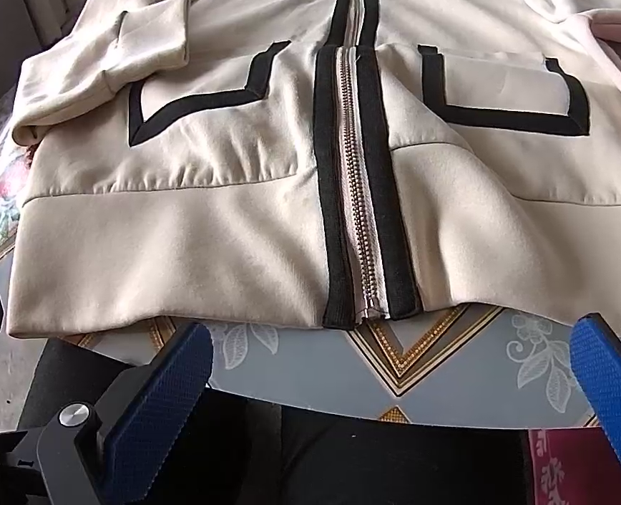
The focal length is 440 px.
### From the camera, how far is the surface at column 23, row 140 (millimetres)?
Its depth is about 316 mm.

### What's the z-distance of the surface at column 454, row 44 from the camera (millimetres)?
359 mm from the camera.

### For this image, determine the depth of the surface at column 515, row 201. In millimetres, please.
Looks like 225 mm.

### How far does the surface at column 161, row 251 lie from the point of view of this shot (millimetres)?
Maybe 251 mm.

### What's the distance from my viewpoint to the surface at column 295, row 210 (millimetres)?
Its depth is about 250 mm.

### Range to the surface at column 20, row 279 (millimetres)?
Approximately 249 mm.

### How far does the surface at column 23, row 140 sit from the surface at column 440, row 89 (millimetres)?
About 344 mm, straight-line.

